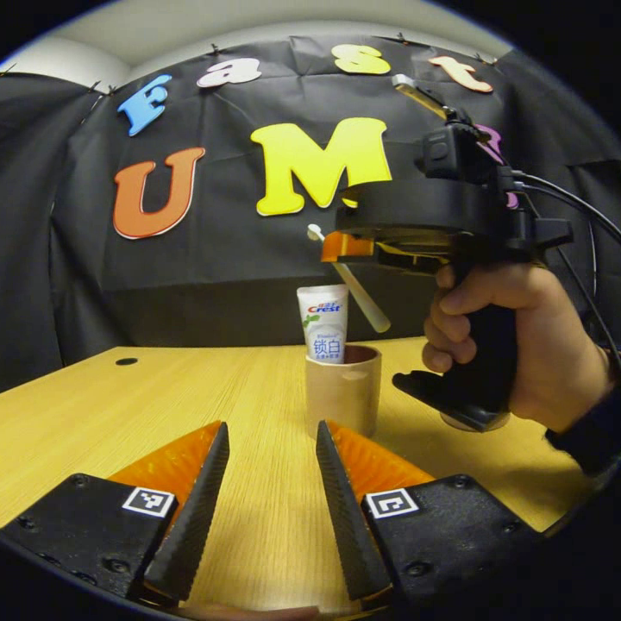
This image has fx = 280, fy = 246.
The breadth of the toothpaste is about 3.8cm.
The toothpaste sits 22.8cm from the camera.
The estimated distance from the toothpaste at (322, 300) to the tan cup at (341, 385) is 8.3cm.
